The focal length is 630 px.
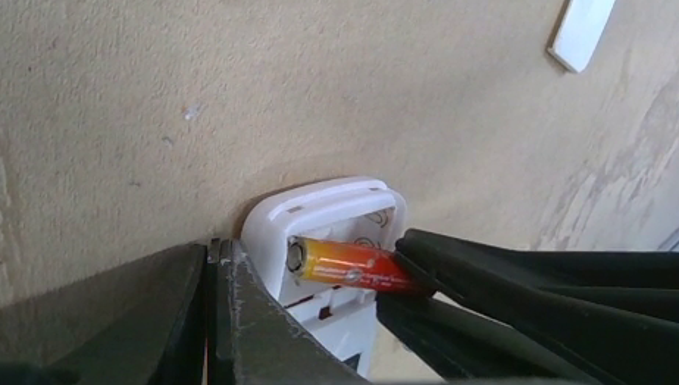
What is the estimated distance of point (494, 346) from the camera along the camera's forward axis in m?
0.145

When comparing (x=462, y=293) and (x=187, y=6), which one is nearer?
(x=187, y=6)

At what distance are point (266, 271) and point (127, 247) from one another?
0.034m

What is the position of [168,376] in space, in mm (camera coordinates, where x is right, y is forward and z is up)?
(-20, 73, -21)

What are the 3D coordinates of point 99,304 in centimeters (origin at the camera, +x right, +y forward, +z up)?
(-5.1, 13.0, -2.4)

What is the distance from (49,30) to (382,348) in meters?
0.180

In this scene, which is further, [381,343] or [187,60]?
[381,343]

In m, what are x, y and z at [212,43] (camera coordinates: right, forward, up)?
(-0.027, 0.129, 0.031)

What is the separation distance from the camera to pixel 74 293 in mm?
124

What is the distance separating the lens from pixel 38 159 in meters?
0.107

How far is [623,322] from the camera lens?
128 millimetres

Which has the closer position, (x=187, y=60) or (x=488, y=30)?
(x=187, y=60)

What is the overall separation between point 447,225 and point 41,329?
0.541ft

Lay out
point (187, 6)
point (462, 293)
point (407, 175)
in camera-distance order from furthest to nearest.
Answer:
point (407, 175)
point (462, 293)
point (187, 6)

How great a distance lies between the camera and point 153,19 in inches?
4.53

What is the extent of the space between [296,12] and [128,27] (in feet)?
0.149

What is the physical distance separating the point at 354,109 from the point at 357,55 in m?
0.016

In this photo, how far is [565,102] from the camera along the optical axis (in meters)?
0.302

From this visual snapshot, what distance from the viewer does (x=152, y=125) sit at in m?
0.124

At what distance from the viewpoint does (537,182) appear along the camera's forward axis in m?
0.310

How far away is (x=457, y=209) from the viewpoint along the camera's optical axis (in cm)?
25.3

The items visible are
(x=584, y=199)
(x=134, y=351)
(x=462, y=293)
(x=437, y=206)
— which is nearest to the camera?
(x=134, y=351)

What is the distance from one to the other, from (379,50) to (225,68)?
0.185 feet
